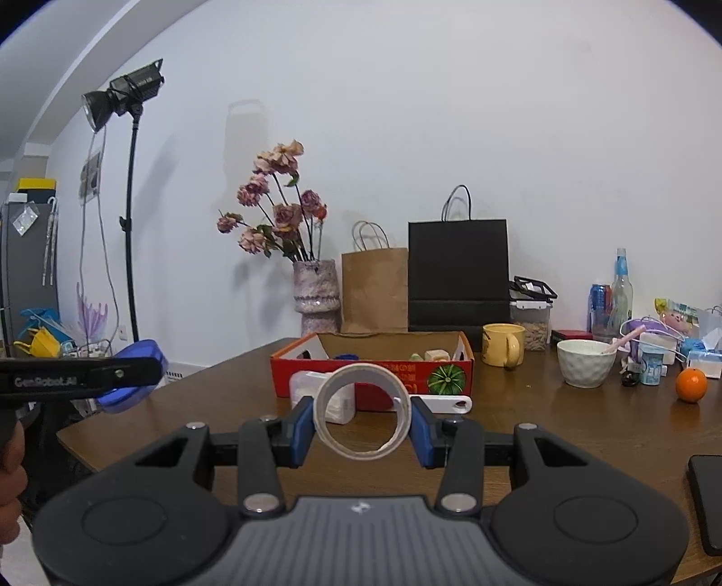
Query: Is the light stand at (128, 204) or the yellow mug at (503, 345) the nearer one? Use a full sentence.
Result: In the comparison between the light stand at (128, 204) and the yellow mug at (503, 345), the closer to the camera is the yellow mug.
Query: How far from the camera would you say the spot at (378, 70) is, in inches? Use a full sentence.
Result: The spot at (378, 70) lies at roughly 34 in from the camera.
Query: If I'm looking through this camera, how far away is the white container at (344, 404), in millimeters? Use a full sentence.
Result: The camera is separated from the white container at (344, 404) by 449 mm.
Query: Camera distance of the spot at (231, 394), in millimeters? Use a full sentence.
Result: Measured from the camera, the spot at (231, 394) is 577 mm away.
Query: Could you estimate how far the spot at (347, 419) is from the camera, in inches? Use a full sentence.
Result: In this image, the depth of the spot at (347, 419) is roughly 18 in.
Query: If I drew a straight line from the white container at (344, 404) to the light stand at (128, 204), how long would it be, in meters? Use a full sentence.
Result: The 3D distance between the white container at (344, 404) and the light stand at (128, 204) comes to 1.01 m.
